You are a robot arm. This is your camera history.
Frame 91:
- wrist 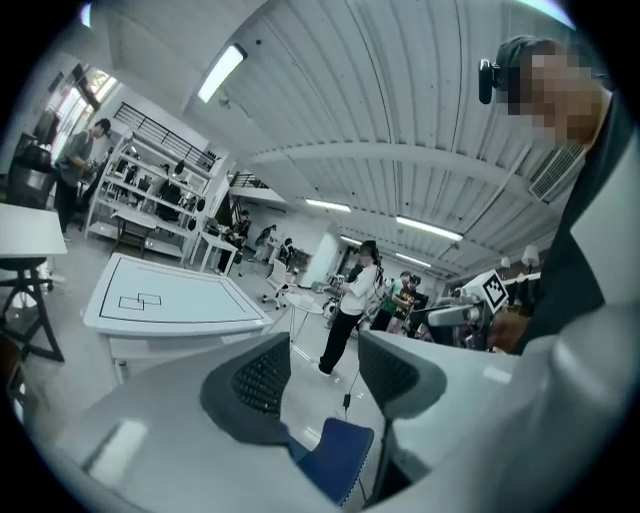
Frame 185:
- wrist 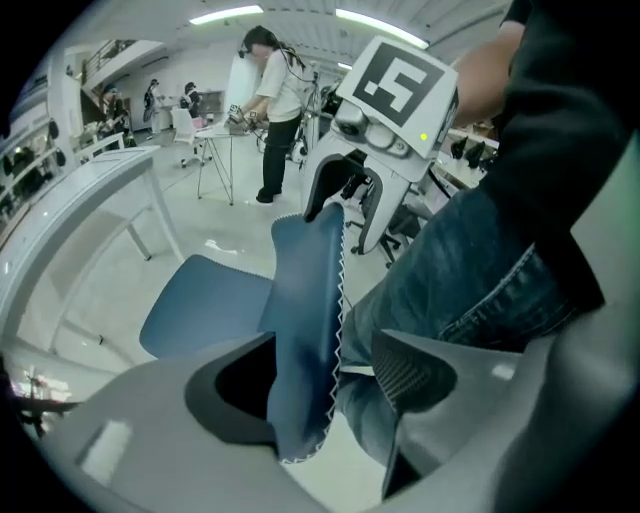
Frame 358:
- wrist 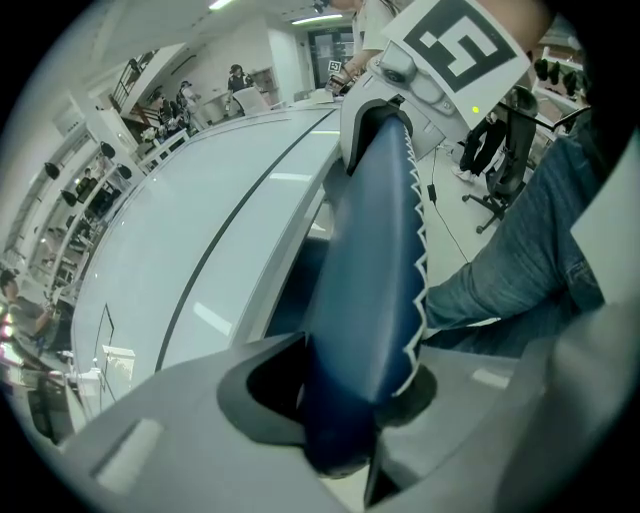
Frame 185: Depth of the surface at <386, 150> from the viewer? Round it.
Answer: 0.1 m
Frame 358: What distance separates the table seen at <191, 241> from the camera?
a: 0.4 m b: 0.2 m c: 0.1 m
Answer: c
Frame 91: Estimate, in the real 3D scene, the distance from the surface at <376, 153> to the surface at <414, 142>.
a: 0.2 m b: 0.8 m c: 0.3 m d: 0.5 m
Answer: d
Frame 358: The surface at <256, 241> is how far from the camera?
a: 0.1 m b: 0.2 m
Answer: a
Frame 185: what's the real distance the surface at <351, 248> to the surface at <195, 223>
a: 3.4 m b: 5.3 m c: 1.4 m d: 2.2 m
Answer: c
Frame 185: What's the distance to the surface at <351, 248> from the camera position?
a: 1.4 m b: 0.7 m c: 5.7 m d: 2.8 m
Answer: a
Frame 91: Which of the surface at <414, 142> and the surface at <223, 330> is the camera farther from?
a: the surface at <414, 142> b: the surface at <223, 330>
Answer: a
